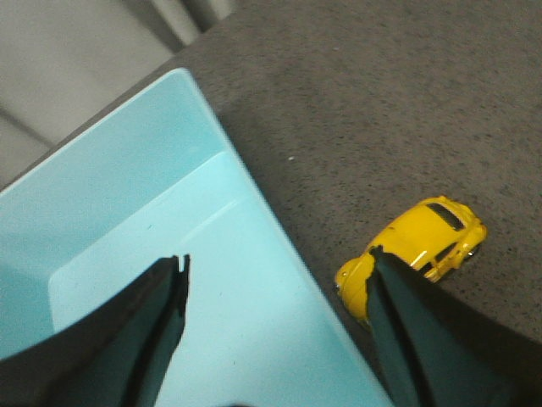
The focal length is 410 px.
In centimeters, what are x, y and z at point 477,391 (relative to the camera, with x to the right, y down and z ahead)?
(3.2, 3.2, 6.6)

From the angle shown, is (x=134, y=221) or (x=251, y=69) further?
(x=251, y=69)

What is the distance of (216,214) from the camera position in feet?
1.240

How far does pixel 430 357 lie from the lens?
0.268 feet

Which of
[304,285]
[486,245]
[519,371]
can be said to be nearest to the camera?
[519,371]

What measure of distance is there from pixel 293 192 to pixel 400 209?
0.092 metres

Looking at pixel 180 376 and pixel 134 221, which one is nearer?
pixel 180 376

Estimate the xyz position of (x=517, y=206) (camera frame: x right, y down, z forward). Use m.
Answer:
(0.167, 0.015, 0.285)

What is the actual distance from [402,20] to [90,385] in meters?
0.432

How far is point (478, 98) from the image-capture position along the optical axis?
338 millimetres

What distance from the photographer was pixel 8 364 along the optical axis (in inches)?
2.59

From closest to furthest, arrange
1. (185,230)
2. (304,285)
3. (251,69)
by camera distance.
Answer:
(304,285) → (185,230) → (251,69)

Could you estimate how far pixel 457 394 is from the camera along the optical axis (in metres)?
0.072

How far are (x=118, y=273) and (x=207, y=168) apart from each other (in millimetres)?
129

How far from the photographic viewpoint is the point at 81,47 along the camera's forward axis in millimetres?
472

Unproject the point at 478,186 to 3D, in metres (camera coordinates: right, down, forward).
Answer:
(0.149, 0.002, 0.301)

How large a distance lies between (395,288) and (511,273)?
211mm

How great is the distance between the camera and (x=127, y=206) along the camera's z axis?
40.7cm

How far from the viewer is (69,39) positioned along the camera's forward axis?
18.14 inches

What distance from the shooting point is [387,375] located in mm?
102

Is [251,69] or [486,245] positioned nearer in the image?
[486,245]

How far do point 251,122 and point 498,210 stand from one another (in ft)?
0.784

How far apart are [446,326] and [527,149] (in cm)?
27.7
